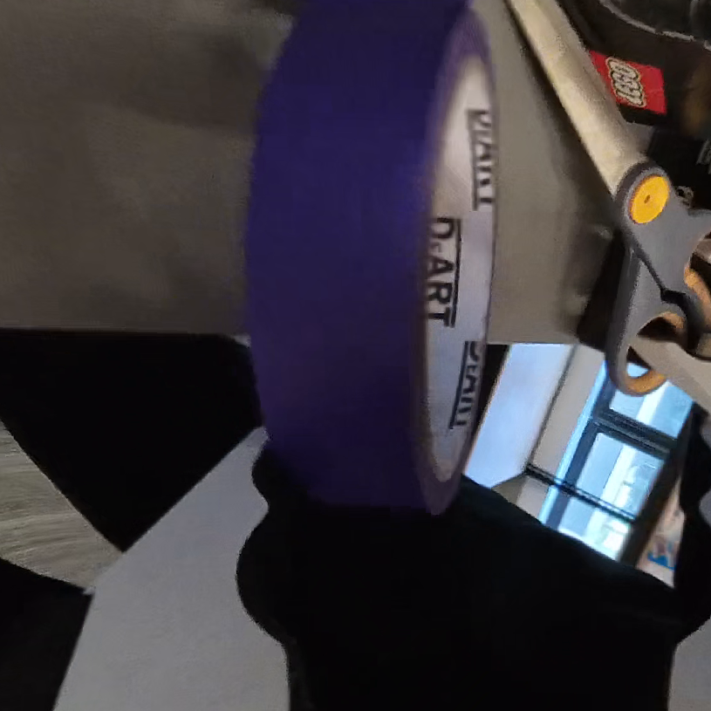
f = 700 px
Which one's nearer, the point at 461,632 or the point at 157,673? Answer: The point at 157,673
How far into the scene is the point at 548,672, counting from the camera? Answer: 26.5 centimeters
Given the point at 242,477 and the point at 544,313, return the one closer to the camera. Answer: The point at 242,477
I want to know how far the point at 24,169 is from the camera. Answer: 11.9 centimeters
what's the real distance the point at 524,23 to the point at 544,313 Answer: 13.2 centimeters
